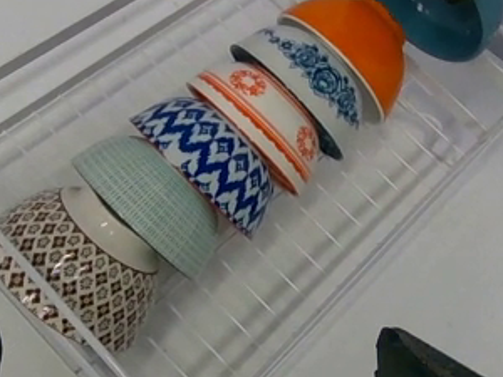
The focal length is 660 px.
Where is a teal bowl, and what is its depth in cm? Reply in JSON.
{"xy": [131, 176], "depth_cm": 38.3}
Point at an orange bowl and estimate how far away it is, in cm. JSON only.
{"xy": [357, 25], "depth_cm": 47.1}
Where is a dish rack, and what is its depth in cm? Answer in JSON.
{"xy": [223, 332], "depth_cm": 50.0}
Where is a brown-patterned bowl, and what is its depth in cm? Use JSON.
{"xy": [101, 272], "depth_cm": 36.4}
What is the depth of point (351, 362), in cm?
51.2
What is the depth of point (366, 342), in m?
0.52
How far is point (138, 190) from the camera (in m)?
0.38
